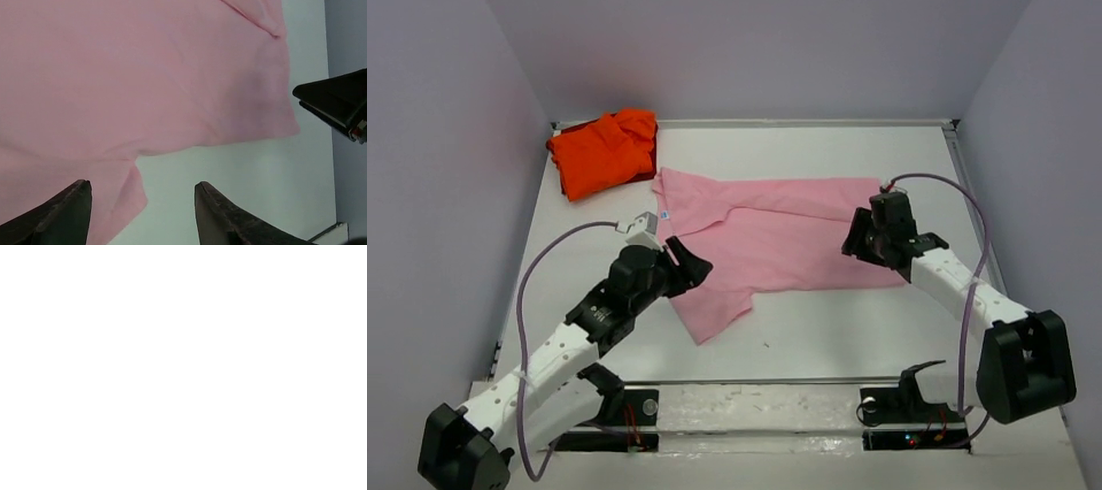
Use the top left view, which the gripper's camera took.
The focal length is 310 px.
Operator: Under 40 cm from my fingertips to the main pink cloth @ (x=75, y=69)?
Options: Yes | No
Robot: Yes
